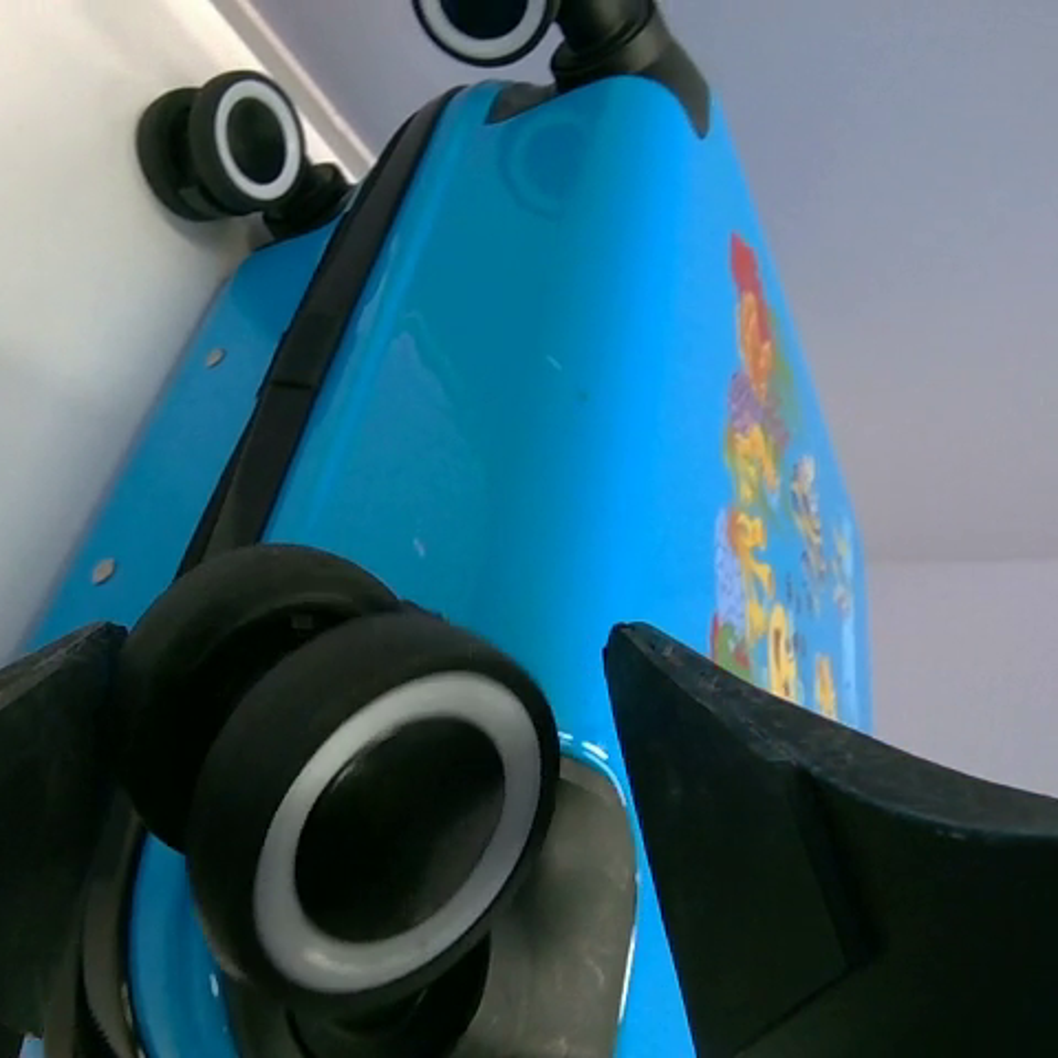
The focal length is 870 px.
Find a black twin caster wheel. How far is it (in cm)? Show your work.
Pixel: (223, 142)
Opposite edges: (170, 211), (298, 121)
Span in the image = sqrt((298 - 170)^2 + (211 - 121)^2) = 156 px
Physical span: about 6.7 cm
Distance = focal length * physical span / span in the image = 870 * 6.7 / 156 = 37.4 cm
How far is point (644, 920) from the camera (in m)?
0.174
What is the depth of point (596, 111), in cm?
28.9
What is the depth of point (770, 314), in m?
0.363
